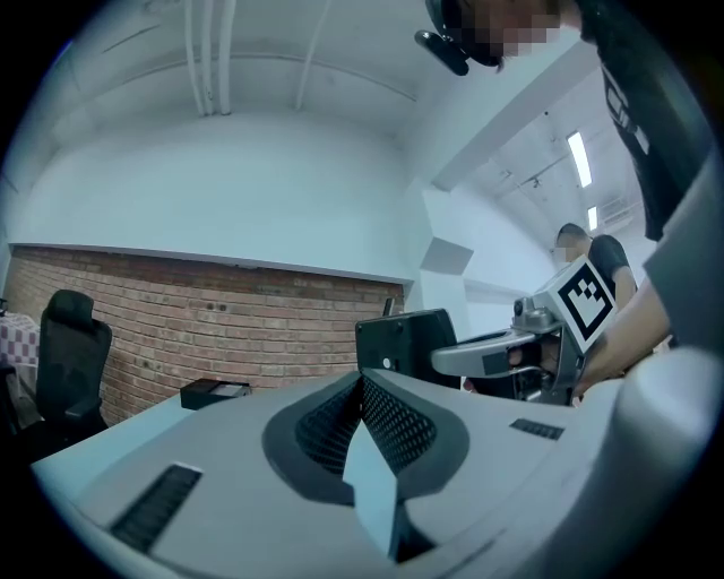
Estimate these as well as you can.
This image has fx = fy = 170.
Give the 3D distance separating the point at (353, 283) and the point at (489, 188). (Unit: millimetres) Digits only. 2653
What's the depth of the point at (353, 283) in this frame in millimetres? Digits only. 1016
Can you tell how far the point at (502, 271) is from the camera in millimetres? Digits only. 1566
